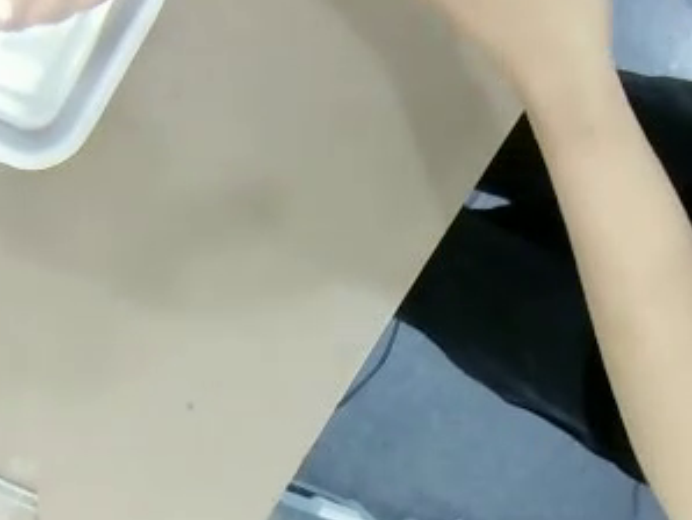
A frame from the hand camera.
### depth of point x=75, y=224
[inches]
About 18.9 in.

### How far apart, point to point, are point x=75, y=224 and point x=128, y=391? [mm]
The distance is about 113 mm.

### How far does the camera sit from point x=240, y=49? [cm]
Its depth is about 49.2 cm.

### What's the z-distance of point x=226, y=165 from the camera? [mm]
509 mm from the camera.

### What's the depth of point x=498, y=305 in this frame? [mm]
745 mm or so.

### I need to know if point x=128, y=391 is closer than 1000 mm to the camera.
Yes.

